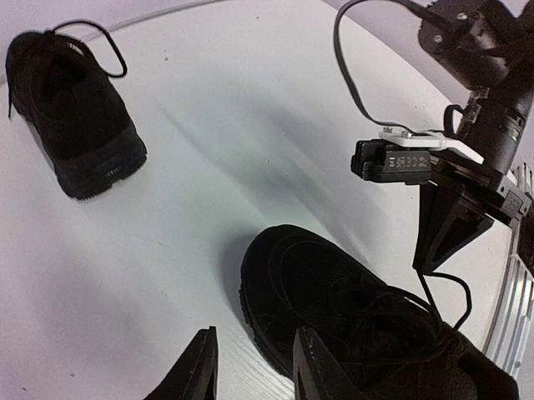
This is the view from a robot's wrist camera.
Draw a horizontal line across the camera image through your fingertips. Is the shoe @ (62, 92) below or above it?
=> Above.
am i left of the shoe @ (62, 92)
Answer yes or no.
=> No.
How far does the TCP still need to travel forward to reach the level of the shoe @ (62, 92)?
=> 10.6cm.
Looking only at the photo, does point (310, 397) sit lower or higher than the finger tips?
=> Lower.
